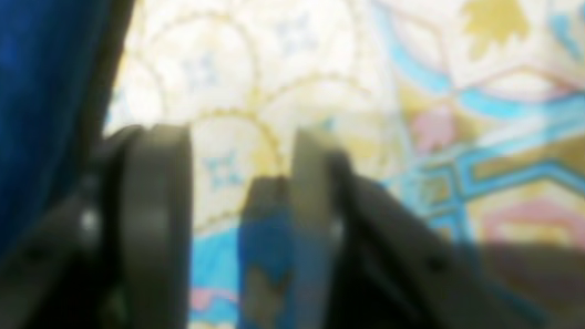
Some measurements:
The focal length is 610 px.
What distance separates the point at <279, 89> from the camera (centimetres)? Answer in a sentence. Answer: From the viewpoint of this photo, the point at <279, 89> is 16.6 cm away.
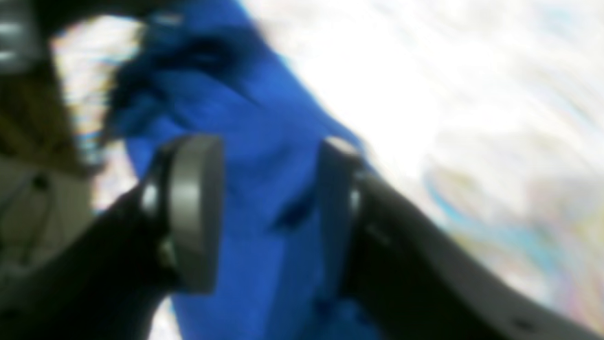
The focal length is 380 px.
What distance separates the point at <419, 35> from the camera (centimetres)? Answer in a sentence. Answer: From the viewpoint of this photo, the point at <419, 35> is 25.5 cm away.
